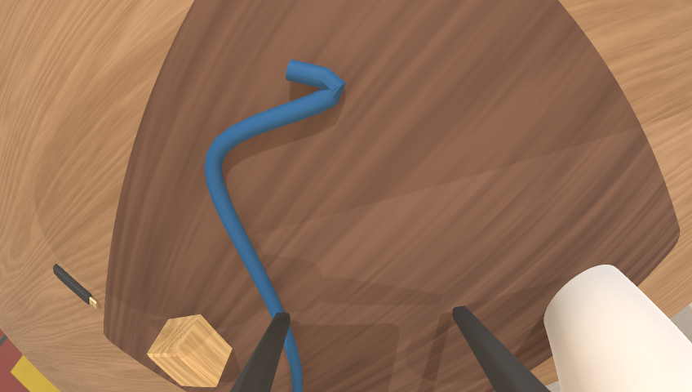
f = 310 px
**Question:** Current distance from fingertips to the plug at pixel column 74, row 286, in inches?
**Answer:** 8

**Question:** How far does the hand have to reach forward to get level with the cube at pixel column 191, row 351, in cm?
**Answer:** 1

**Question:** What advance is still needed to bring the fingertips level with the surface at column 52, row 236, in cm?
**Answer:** 3

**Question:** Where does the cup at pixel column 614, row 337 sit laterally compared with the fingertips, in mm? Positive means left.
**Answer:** -93

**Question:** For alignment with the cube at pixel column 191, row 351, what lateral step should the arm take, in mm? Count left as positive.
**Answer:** 90

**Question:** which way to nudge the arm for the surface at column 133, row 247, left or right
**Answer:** left

